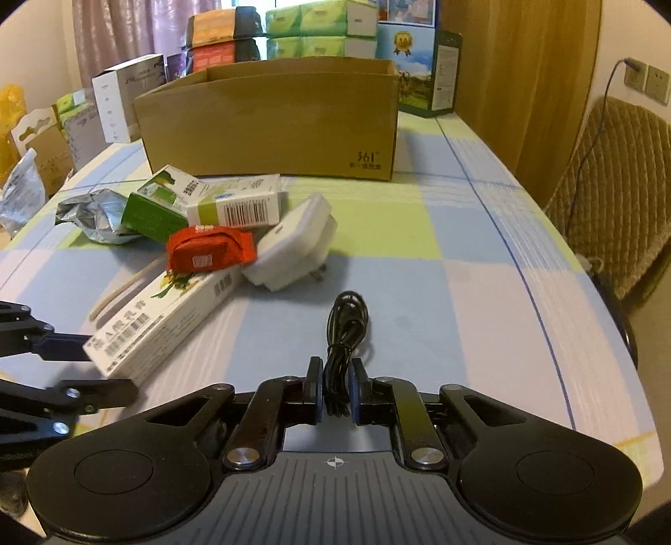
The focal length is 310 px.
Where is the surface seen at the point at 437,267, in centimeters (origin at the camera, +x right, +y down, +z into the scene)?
(8.3, -1.7, 24.6)

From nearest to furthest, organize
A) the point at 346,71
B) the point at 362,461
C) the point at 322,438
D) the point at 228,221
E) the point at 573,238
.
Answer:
the point at 362,461, the point at 322,438, the point at 228,221, the point at 346,71, the point at 573,238

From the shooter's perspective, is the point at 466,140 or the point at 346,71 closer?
the point at 346,71

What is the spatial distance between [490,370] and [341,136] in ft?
0.90

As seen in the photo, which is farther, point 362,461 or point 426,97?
point 426,97

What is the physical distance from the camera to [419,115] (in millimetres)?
563

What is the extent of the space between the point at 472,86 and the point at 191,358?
33.09 inches

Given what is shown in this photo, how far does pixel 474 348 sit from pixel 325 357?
0.10 m

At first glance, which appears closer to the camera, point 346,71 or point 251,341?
point 251,341

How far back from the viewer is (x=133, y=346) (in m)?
0.15

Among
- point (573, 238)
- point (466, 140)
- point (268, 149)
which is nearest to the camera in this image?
point (268, 149)

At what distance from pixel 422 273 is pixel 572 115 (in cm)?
89.6

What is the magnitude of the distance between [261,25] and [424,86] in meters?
0.39

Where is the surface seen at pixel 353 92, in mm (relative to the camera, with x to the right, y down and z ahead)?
(19, -201, 276)

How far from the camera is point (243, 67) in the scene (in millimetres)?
422

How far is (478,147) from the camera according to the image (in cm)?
45.7

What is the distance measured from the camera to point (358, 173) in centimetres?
34.8

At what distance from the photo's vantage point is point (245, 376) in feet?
0.58

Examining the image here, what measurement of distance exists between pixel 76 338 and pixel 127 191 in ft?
0.99

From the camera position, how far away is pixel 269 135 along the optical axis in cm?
32.2

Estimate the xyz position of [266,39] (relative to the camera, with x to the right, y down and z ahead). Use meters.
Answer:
(-0.161, -0.585, 0.550)

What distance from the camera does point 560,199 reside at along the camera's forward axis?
0.71 metres

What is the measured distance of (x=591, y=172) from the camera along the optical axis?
570 mm
